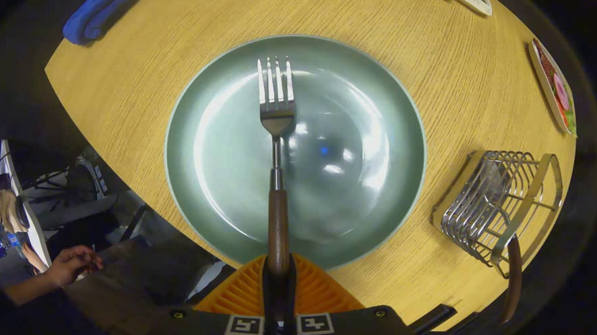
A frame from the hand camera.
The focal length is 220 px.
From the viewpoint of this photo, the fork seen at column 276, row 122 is 0.16 meters away.
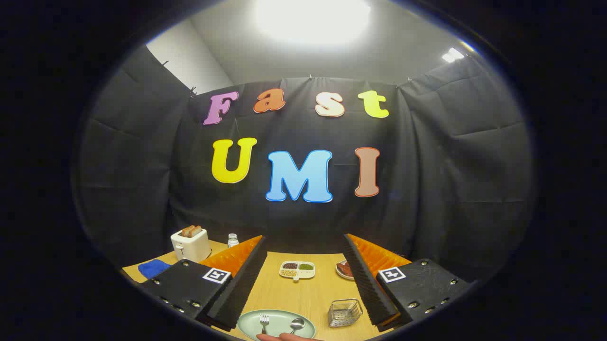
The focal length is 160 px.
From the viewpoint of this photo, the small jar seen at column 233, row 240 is 0.53 meters away.
